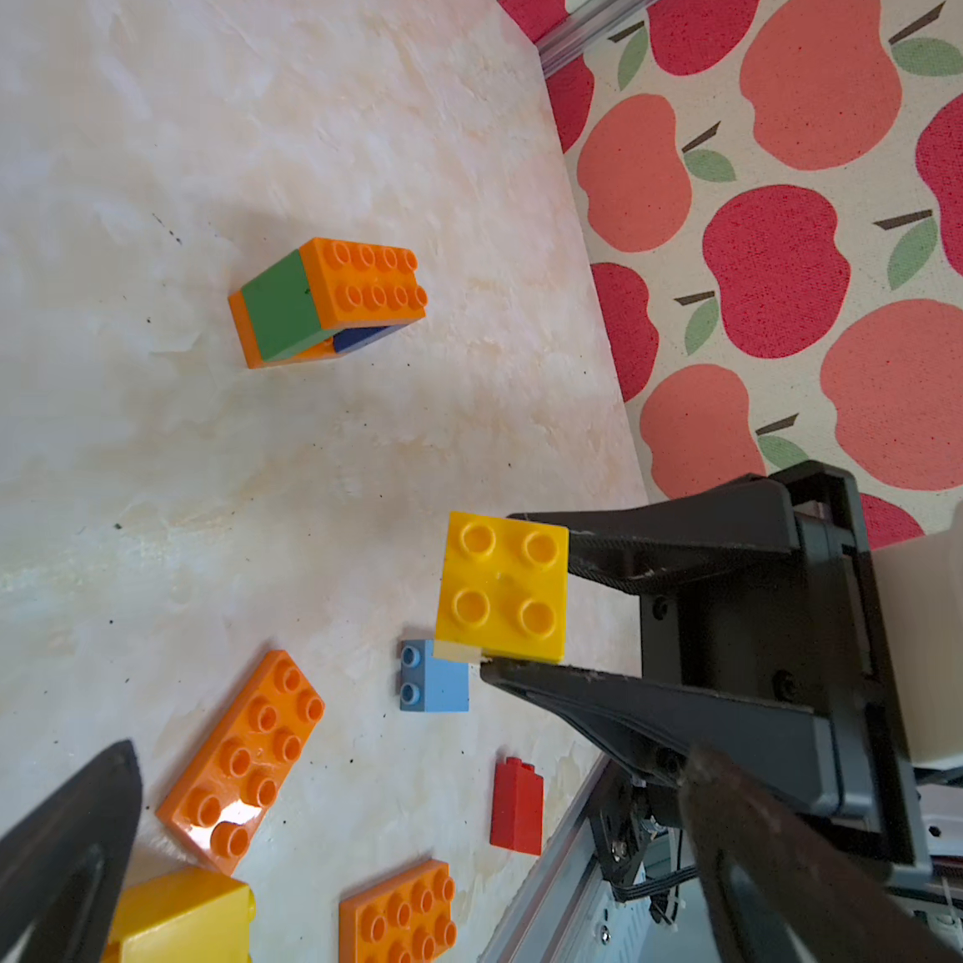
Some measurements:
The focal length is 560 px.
How much jaw opening does the orange brick located at (x=223, y=794) require? In centimeters, please. No need to be exact. About 3 centimeters, judging by the image.
Measure the width of the yellow brick located at (x=501, y=603) from the image. In centimeters, please. No need to be exact. roughly 3 centimeters
If you stretched a string from the yellow brick located at (x=501, y=603) straight to the orange brick located at (x=223, y=794), how long would it be? In centimeters, please. No need to be exact. It's about 13 centimeters.
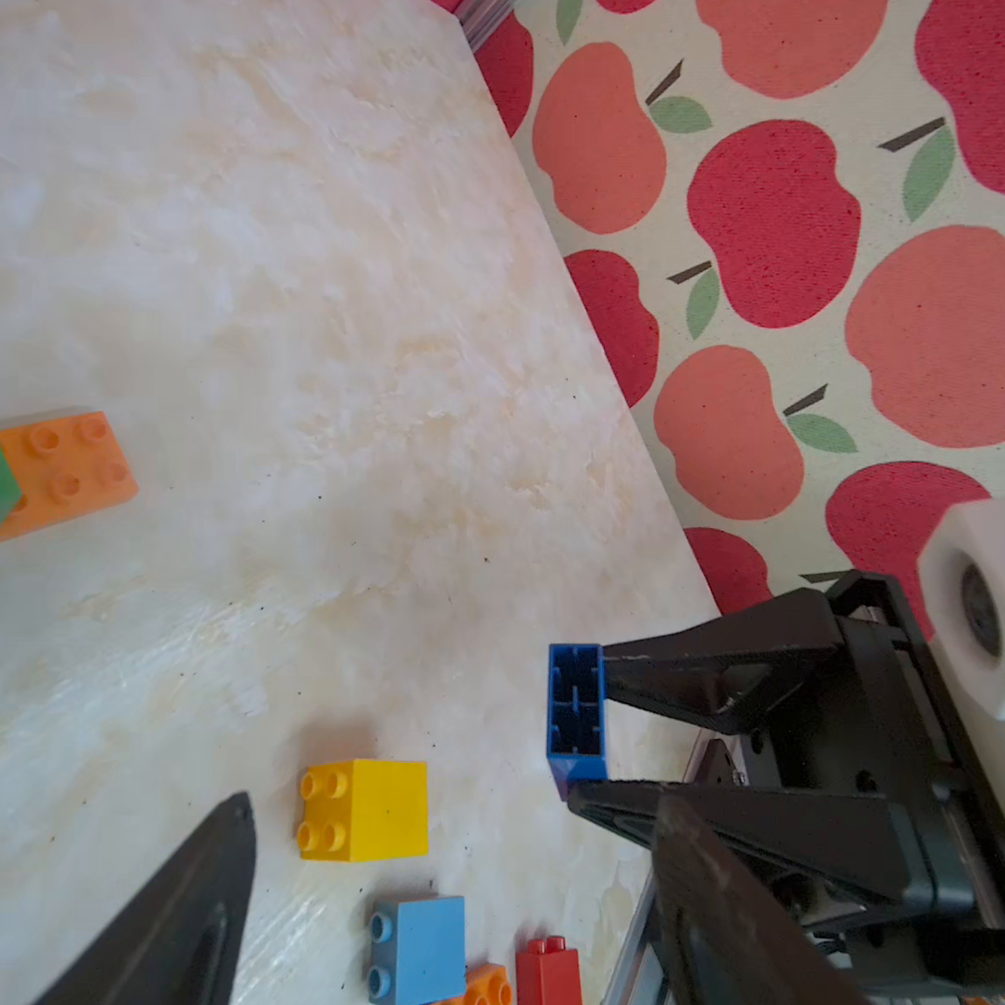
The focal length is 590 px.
If you stretched a string from the yellow brick located at (x=363, y=797) straight to the orange brick located at (x=66, y=459), how long would it be? In centimeters, please. No need to be exact. It's about 15 centimeters.
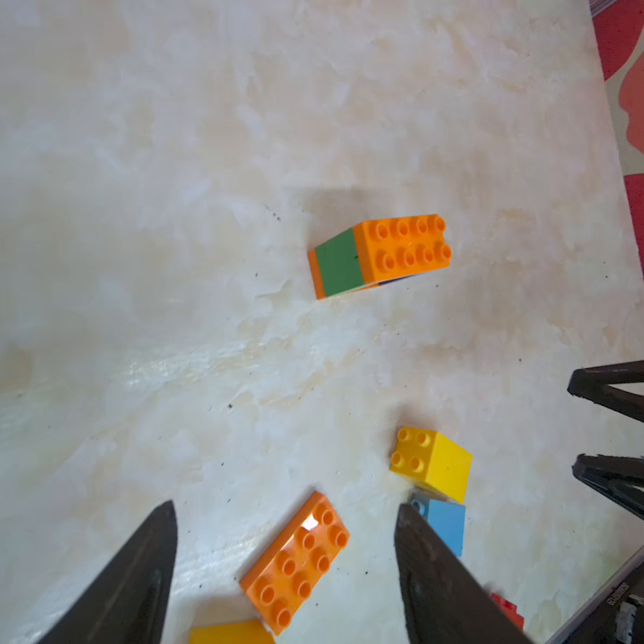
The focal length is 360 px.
If you stretched a string from the orange brick located at (x=294, y=562) straight to the green lego brick located at (x=337, y=253), how long would it be? In centimeters, please. No need to be exact. It's about 16 centimeters.
